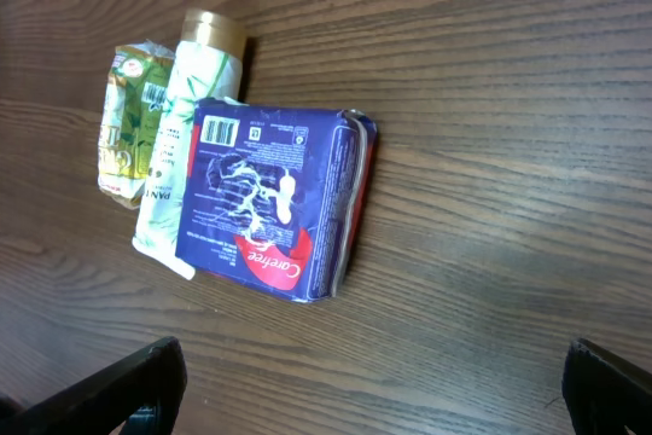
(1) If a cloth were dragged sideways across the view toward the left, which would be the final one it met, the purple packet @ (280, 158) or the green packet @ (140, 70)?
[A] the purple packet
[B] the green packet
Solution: B
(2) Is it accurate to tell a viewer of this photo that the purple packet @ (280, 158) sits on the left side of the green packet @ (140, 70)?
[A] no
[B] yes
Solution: A
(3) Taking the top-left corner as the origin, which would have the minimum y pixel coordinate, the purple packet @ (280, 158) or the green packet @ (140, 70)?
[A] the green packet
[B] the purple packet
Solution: A
